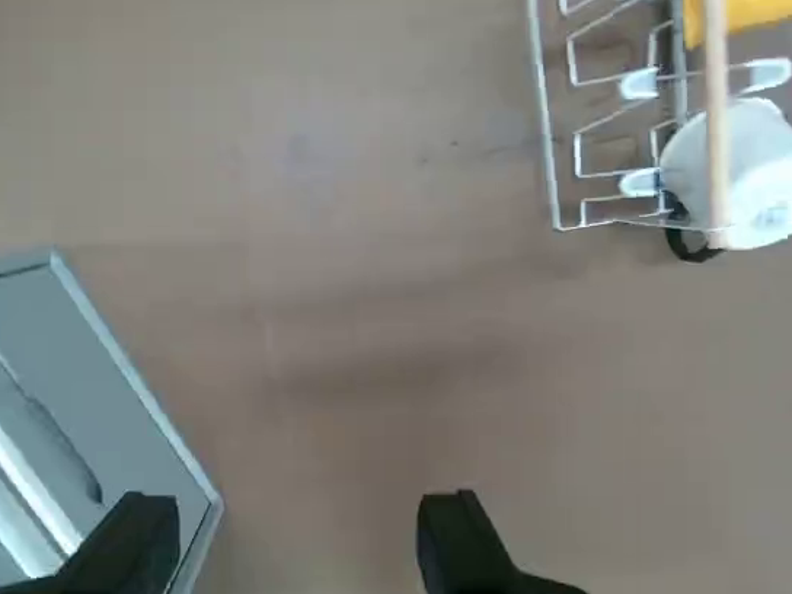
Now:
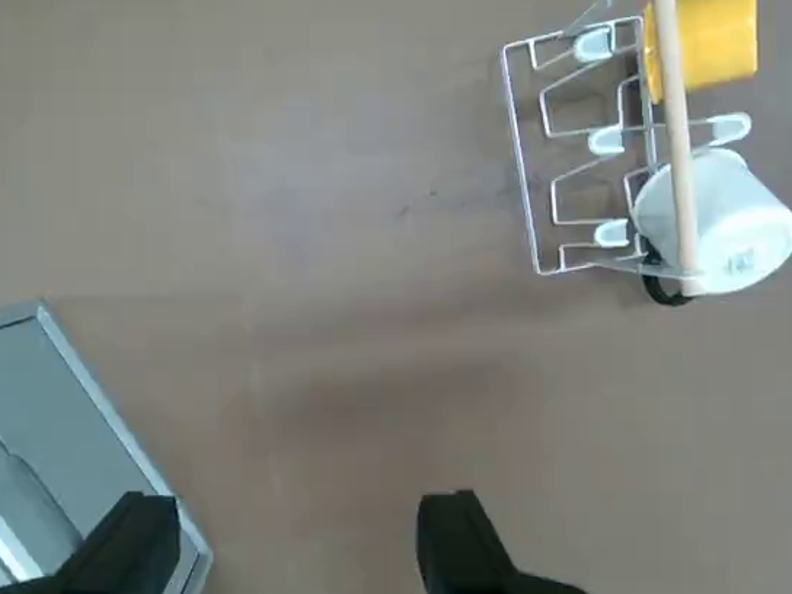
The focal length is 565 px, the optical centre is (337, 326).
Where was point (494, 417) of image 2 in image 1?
[507, 374]
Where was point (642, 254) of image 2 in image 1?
[666, 210]
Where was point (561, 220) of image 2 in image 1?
[584, 173]
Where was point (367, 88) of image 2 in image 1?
[388, 32]
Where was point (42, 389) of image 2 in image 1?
[57, 335]
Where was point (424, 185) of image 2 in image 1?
[444, 136]
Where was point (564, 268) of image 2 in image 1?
[585, 223]
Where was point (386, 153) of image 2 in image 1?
[406, 101]
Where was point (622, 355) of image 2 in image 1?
[640, 315]
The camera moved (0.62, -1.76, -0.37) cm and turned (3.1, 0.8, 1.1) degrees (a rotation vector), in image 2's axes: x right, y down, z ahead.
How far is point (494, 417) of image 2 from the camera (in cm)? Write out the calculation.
Same point in image 1: (507, 374)
Lens distortion: small
Corrected for the turn = (507, 374) rotated by (-3.1, -0.8, -1.1) degrees = (501, 401)
Parallax in y = 401 - 417 = -16 px
Pixels from centre = 401 - 326 = 75 px
Depth = (focal length * move down - pixels from centre * move ahead) / parallax = (565 * (-1.76) - 75 * (-0.37)) / (-16) = (-994.4 - (-27.75)) / (-16) = -966.65 / (-16) = 60.4 cm
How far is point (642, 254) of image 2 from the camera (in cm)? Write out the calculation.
Same point in image 1: (666, 210)
Lens distortion: small
Corrected for the turn = (666, 210) rotated by (-3.1, -0.8, -1.1) degrees = (650, 236)
Parallax in y = 236 - 254 = -18 px
Pixels from centre = 236 - 326 = -90 px
Depth = (focal length * move down - pixels from centre * move ahead) / parallax = (565 * (-1.76) - (-90) * (-0.37)) / (-18) = (-994.4 - 33.3) / (-18) = -1027.7 / (-18) = 57.1 cm
